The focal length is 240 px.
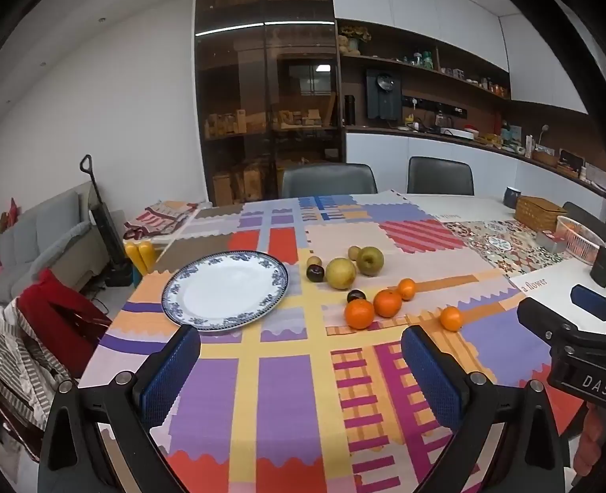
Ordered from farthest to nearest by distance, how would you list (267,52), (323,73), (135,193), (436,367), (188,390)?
(135,193) > (323,73) > (267,52) > (188,390) > (436,367)

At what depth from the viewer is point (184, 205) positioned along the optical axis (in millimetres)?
1559

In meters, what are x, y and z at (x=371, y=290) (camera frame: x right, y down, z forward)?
(0.109, 0.070, 0.375)

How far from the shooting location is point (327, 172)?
2.936 ft

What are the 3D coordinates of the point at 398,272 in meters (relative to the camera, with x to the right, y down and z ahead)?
(0.173, 0.045, 0.416)

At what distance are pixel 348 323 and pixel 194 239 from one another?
1.504ft

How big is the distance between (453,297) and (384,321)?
0.14 meters

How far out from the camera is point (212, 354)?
0.888 feet

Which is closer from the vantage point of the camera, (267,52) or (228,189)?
(267,52)

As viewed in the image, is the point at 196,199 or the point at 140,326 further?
the point at 196,199

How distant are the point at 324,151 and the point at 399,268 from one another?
1.23 meters

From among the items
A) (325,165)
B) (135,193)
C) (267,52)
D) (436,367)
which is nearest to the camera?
(436,367)

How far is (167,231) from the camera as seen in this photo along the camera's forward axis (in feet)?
4.19

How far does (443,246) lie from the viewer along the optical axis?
49.4 cm

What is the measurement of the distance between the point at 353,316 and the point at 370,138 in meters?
1.22

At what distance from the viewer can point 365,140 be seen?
1.25 meters

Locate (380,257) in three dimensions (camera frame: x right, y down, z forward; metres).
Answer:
(0.130, 0.017, 0.393)

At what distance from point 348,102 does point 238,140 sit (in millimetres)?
743

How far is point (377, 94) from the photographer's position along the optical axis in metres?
1.42

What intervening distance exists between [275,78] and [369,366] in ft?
4.85

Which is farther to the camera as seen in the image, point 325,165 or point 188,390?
point 325,165

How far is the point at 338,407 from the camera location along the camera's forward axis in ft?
0.68

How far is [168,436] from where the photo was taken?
0.16m
